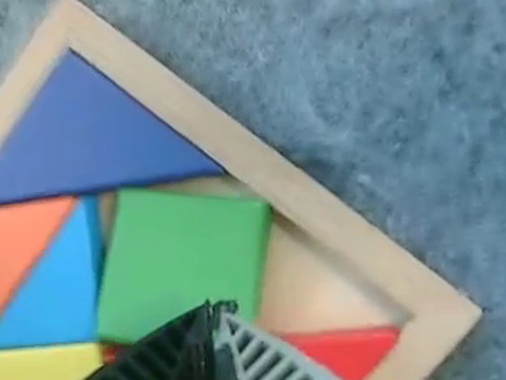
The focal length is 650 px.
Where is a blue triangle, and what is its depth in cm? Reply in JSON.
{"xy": [49, 311], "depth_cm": 15.6}
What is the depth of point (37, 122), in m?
0.156
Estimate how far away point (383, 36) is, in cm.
14.2
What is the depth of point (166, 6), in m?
0.156
